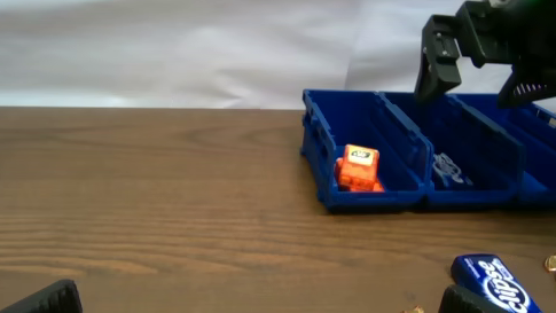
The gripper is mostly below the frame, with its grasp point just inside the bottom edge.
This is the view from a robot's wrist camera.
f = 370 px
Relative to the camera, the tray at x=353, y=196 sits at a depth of 37 centimeters.
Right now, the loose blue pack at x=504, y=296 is 27 centimeters from the gripper tips.
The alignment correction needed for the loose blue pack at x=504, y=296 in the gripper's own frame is 18 centimeters right and 14 centimeters down.
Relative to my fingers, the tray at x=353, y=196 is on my right.
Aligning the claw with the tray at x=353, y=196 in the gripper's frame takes 8 centimeters right and 12 centimeters down.
